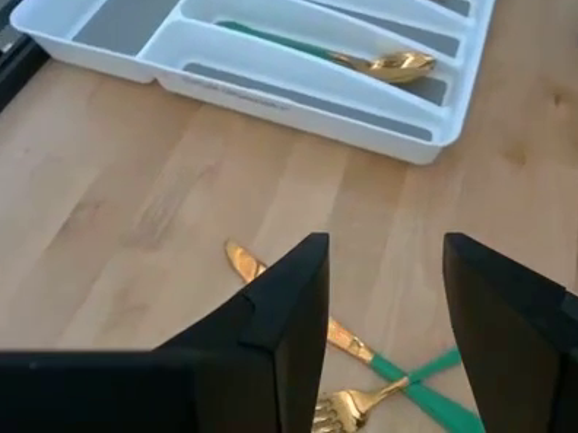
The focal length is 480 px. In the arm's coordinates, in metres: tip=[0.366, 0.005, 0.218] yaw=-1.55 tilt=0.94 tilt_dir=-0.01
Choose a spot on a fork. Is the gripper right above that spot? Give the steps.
Fork: pixel (342, 408)
Where the gripper would land: (349, 403)
Error right in the image ≈ -0.004 m
Error up in the image ≈ -0.003 m
Image right, in the arm's axes = (cos(yaw), sin(yaw)) = (cos(-1.55), sin(-1.55)) = (0.021, -1.000)
Image up, in the arm's axes = (-sin(yaw), cos(yaw)) = (1.000, 0.021)
Move = error right × image right + error up × image up = -0.004 × (0.021, -1.000) + (-0.003) × (1.000, 0.021) = (-0.003, 0.004) m
New position = tip + move = (0.366, 0.005) + (-0.003, 0.004) = (0.363, 0.009) m
Length of the move = √((-0.003)² + 0.004²) = 0.005 m
Lined up (within 0.02 m)? 0.005 < 0.02, so yes
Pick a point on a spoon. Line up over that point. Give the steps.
Spoon: pixel (397, 67)
Where the gripper would land: (349, 403)
Error right in the image ≈ 0.039 m
Error up in the image ≈ 0.261 m
Image right, in the arm's axes = (cos(yaw), sin(yaw)) = (cos(-1.55), sin(-1.55)) = (0.021, -1.000)
Image up, in the arm's axes = (-sin(yaw), cos(yaw)) = (1.000, 0.021)
Move = error right × image right + error up × image up = 0.039 × (0.021, -1.000) + 0.261 × (1.000, 0.021) = (0.262, -0.034) m
New position = tip + move = (0.366, 0.005) + (0.262, -0.034) = (0.628, -0.029) m
Length of the move = √(0.262² + (-0.034)²) = 0.264 m
Lined up before moving (within 0.02 m)? 0.264 ≥ 0.02, so no
